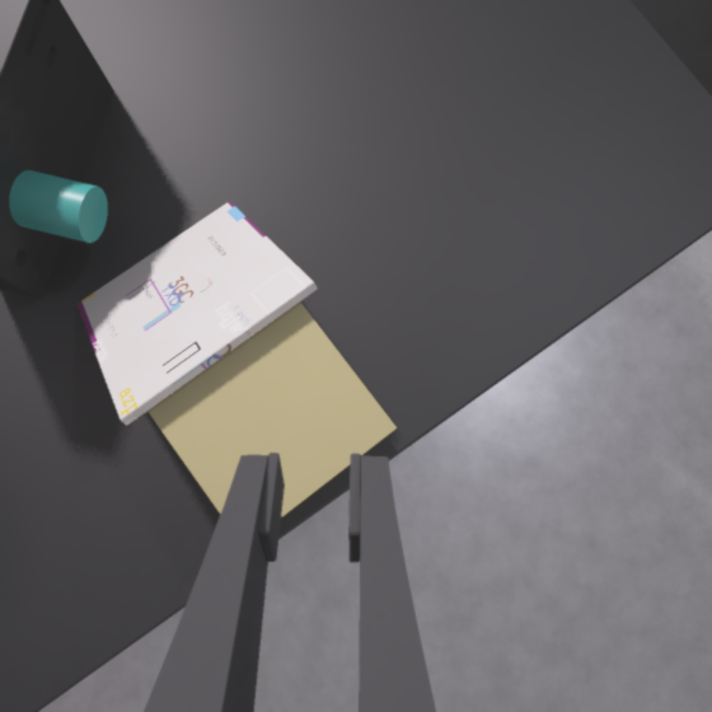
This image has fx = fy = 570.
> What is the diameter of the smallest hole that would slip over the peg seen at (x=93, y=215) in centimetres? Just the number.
3.2
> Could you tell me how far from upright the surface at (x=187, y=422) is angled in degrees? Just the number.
90
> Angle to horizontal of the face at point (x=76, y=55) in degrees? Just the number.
90
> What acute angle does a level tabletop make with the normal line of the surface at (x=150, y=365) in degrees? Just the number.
53
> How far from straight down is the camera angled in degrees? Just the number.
10
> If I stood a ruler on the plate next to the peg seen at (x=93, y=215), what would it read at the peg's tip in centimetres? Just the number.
3.9
